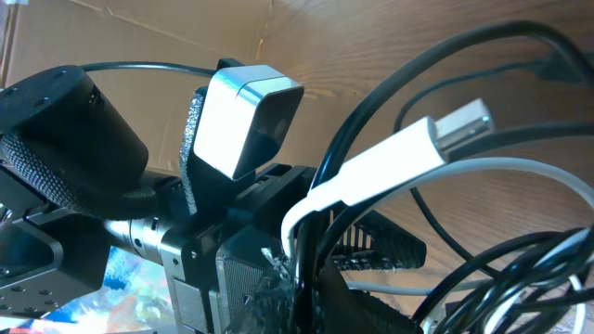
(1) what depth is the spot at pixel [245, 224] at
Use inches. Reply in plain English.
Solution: Measured from the camera, the spot at pixel [245, 224] is 5.4in away.
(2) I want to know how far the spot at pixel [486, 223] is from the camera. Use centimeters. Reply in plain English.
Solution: The spot at pixel [486, 223] is at a depth of 25.4cm.
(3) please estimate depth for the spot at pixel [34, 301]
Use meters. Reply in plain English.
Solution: Looking through the camera, the spot at pixel [34, 301] is about 0.177m away.
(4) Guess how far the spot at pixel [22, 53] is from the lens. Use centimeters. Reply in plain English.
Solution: The estimated depth of the spot at pixel [22, 53] from the camera is 73.4cm.
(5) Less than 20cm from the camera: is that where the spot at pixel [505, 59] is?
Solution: No.
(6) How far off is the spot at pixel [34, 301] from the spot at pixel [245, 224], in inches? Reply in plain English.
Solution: Between the spot at pixel [245, 224] and the spot at pixel [34, 301], the distance is 5.8in.
